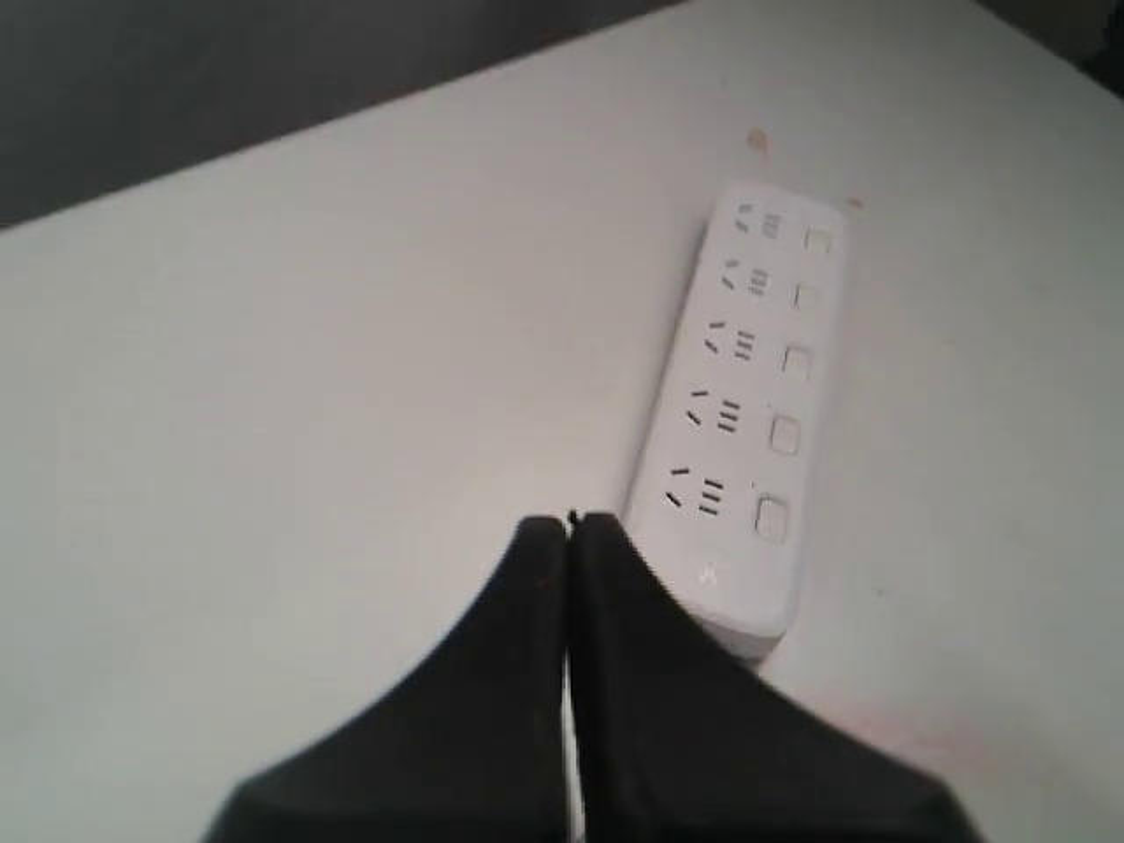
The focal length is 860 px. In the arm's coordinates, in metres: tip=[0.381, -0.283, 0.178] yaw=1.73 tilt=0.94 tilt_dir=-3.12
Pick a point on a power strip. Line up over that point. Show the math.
Power strip: pixel (720, 490)
Where the gripper would land: (448, 807)
Error right in the picture: about 0.096 m
Error up in the picture: about 0.110 m
Picture right, in the arm's axes = (cos(yaw), sin(yaw)) = (cos(1.73), sin(1.73)) = (-0.159, 0.987)
Picture up, in the arm's axes = (-sin(yaw), cos(yaw)) = (-0.987, -0.159)
Move = error right * picture right + error up * picture up = 0.096 * (-0.159, 0.987) + 0.110 * (-0.987, -0.159) = (-0.124, 0.077) m
New position = tip + move = (0.381, -0.283) + (-0.124, 0.077) = (0.257, -0.206) m
Distance to move = sqrt((-0.124)^2 + 0.077^2) = 0.146 m
Lined up to begin with (within 0.02 m)? 0.146 >= 0.02, so no
